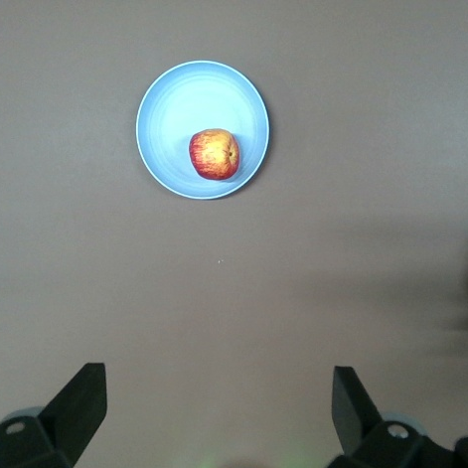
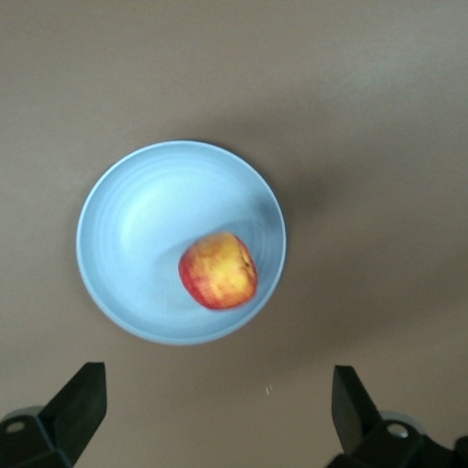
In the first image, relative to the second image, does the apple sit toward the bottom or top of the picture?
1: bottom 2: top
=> 2
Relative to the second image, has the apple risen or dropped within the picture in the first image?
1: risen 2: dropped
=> 1
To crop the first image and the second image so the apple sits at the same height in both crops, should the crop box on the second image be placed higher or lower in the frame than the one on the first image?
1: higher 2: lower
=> 2
